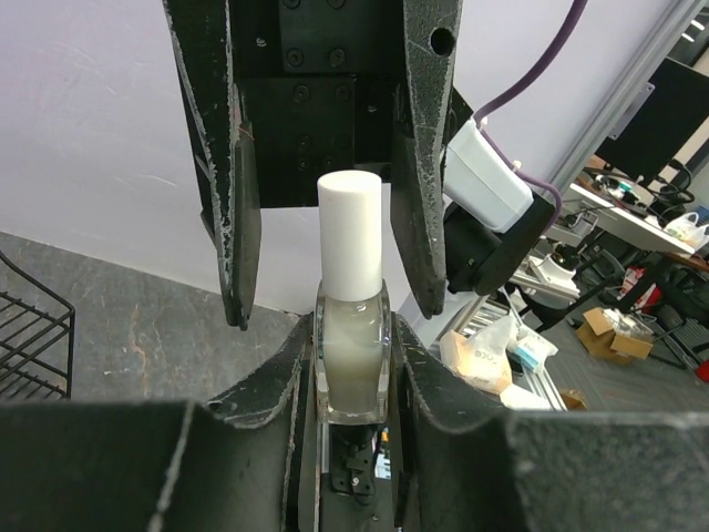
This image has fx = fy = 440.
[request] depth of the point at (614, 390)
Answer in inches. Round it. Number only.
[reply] 103
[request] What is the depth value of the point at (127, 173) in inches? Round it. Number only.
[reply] 29
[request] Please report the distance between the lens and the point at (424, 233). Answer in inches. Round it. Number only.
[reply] 5
